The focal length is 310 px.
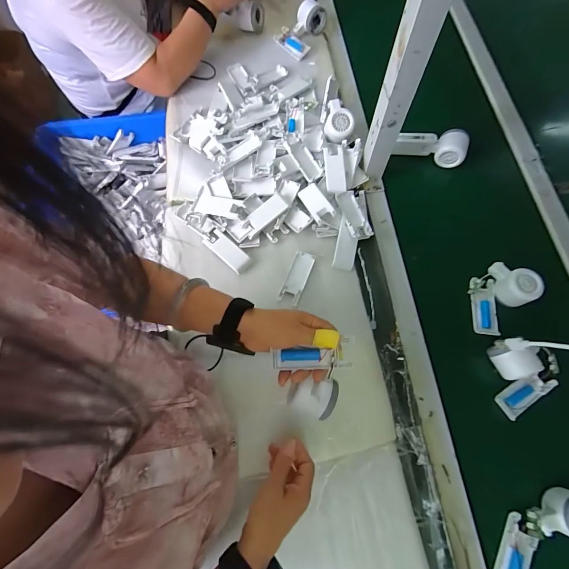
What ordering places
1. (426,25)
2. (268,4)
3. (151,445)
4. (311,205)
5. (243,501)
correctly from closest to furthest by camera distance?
(151,445), (426,25), (243,501), (311,205), (268,4)

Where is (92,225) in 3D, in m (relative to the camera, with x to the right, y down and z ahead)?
(-0.516, -0.159, 0.832)

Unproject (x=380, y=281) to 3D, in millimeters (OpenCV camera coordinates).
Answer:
(180, -7, 584)

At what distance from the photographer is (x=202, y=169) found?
655 mm

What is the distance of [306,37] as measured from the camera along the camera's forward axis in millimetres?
783

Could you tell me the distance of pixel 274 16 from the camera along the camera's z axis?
848mm

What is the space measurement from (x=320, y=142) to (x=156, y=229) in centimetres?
43.1

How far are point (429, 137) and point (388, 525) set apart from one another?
27.64 inches

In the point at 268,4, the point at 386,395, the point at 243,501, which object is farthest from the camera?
the point at 268,4

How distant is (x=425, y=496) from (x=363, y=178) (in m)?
0.557

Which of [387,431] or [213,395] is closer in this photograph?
[213,395]

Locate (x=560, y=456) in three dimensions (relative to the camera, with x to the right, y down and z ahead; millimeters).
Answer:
(416, 258, 466)

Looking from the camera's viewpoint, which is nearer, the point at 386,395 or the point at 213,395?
the point at 213,395

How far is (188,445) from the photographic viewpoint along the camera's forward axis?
29.9 centimetres

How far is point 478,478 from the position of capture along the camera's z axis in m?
0.495

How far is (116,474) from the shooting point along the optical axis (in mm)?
215

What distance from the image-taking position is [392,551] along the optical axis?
0.443 meters

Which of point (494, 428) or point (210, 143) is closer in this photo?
point (494, 428)

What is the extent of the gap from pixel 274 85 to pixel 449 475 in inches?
33.55

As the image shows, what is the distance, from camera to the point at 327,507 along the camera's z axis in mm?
463

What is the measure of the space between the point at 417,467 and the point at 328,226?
0.428 metres

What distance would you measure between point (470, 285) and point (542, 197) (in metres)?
0.281

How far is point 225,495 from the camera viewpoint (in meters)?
0.413
